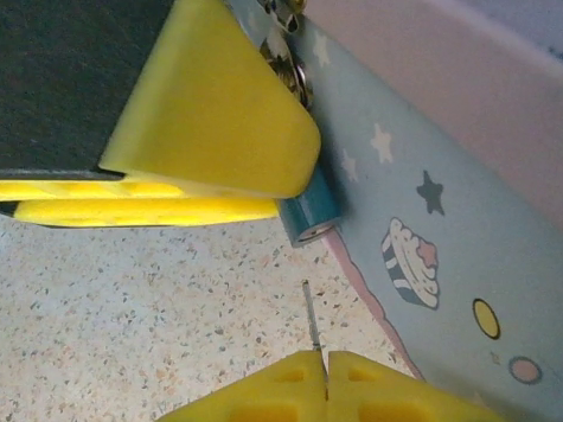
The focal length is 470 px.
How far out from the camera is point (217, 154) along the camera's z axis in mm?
79

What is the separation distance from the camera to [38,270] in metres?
0.28

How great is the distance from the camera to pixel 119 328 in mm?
233

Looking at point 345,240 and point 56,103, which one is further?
point 345,240

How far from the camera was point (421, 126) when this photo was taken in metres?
0.07

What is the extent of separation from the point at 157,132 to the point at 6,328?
0.26 metres

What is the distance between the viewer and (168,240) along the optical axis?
0.804 ft

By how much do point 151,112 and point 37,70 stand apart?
0.02m

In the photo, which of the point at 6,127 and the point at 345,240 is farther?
the point at 345,240

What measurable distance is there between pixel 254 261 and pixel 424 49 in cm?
16.5

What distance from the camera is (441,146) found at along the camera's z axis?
2.52 inches

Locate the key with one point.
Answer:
[313, 324]

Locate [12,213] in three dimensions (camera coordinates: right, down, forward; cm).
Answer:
(-6.3, 0.1, 11.3)

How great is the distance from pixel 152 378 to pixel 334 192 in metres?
0.15

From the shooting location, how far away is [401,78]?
2.55 inches

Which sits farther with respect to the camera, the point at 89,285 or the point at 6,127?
the point at 89,285

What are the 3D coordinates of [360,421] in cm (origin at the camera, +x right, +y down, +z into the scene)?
(1.2, 3.2, 6.9)

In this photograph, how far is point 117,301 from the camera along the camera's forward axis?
24.2 centimetres
